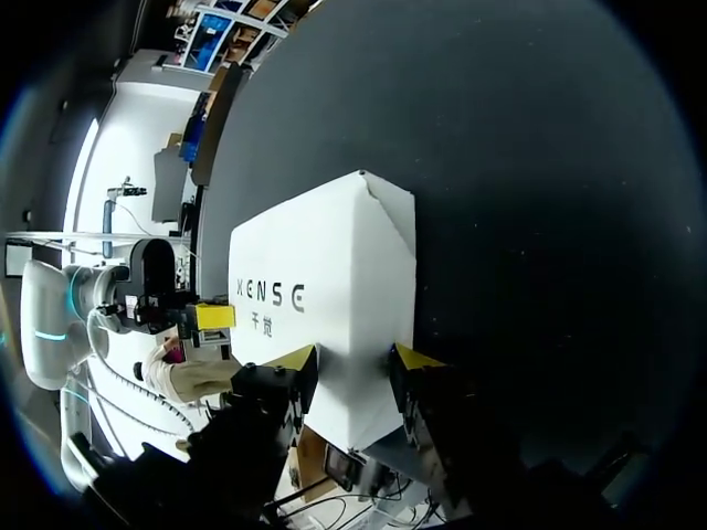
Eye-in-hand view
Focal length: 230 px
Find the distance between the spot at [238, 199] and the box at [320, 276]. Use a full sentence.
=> The actual distance between the spot at [238, 199] and the box at [320, 276] is close to 321 mm.
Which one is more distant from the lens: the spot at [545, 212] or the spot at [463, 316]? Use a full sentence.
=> Between the spot at [463, 316] and the spot at [545, 212], the one that lies farther from the camera is the spot at [463, 316].
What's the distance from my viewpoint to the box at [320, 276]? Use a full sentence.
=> From the lens, the box at [320, 276] is about 110 mm away.
